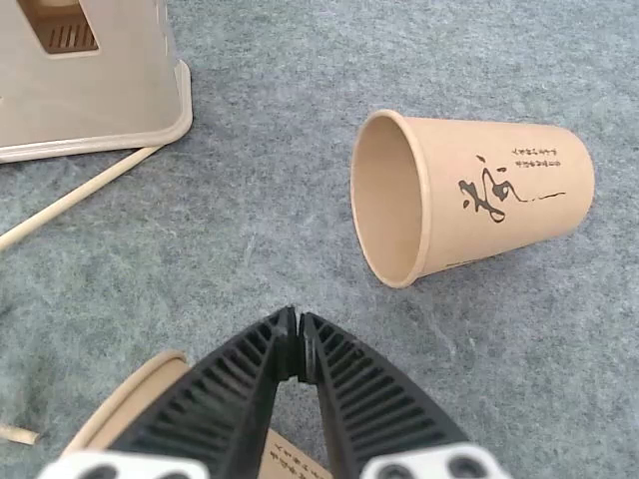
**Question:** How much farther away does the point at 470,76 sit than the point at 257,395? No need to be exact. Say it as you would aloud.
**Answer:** seventeen centimetres

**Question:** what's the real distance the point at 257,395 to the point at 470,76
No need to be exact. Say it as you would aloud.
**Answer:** twenty-three centimetres

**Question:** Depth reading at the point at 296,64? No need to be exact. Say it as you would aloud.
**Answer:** twenty-seven centimetres

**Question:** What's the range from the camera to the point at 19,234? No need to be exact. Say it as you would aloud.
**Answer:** twenty-one centimetres

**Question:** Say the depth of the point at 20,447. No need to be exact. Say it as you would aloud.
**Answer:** eighteen centimetres

